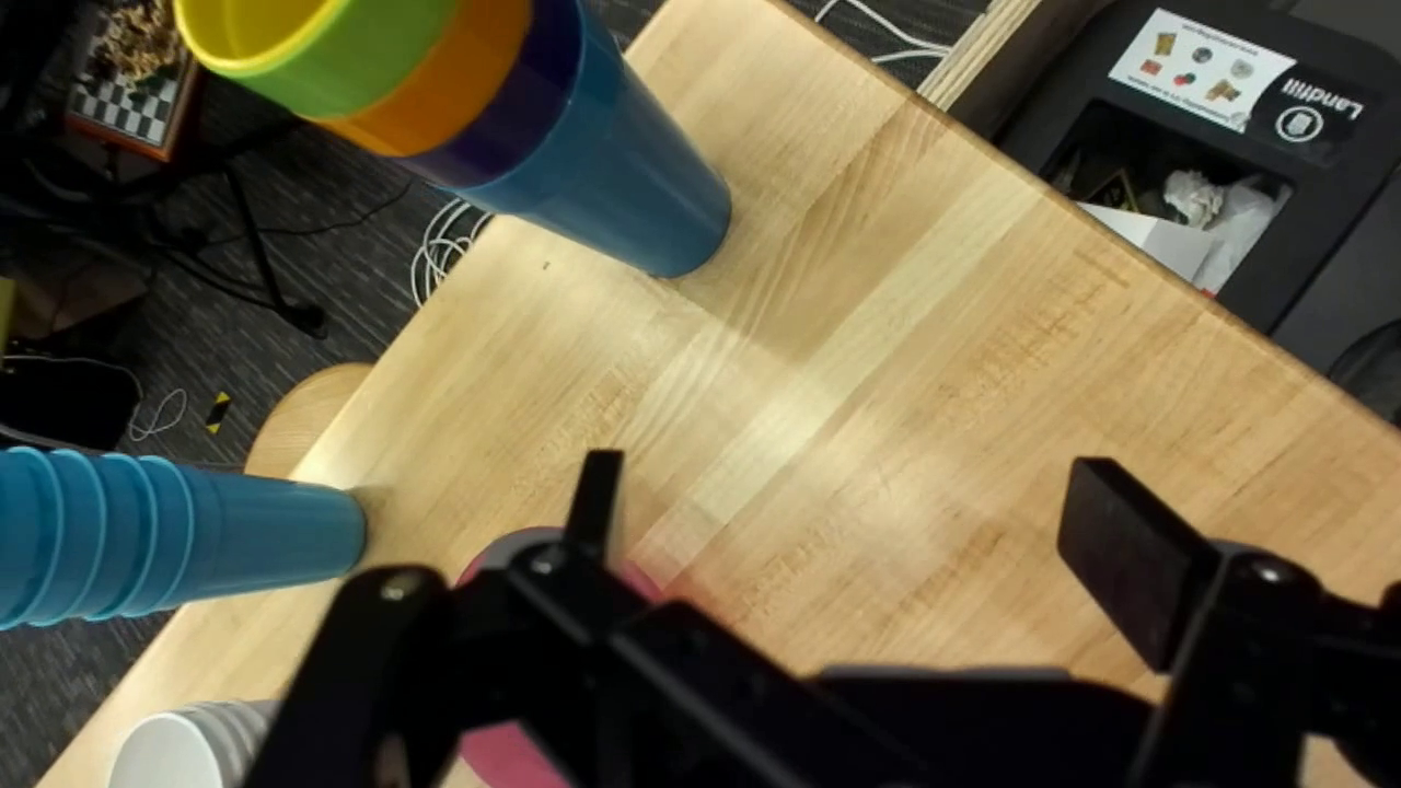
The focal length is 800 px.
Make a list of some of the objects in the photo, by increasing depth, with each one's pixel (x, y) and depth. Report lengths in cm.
1. multicolored stacked cups: [533, 111], 24.9 cm
2. multicolored stacked cups: [110, 535], 33.9 cm
3. white stacked cups: [198, 744], 34.7 cm
4. crumpled white paper: [1189, 193], 71.7 cm
5. wooden stool: [298, 420], 136.0 cm
6. chessboard: [145, 118], 169.6 cm
7. white cable: [438, 252], 186.3 cm

